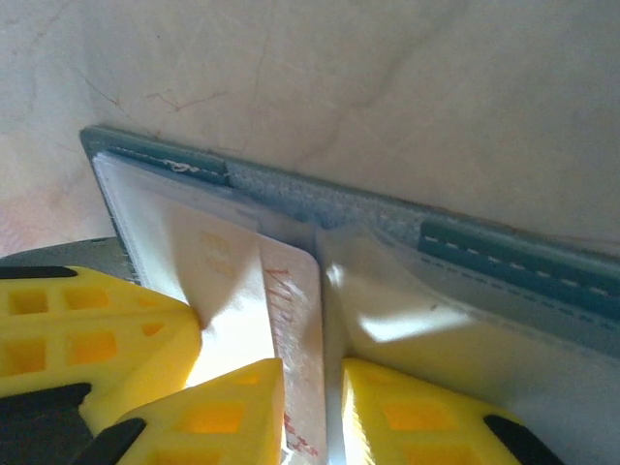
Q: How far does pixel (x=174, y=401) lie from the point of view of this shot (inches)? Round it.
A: 3 inches
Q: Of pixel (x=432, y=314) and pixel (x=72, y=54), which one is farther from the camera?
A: pixel (x=72, y=54)
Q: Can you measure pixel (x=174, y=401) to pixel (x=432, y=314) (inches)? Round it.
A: 2 inches
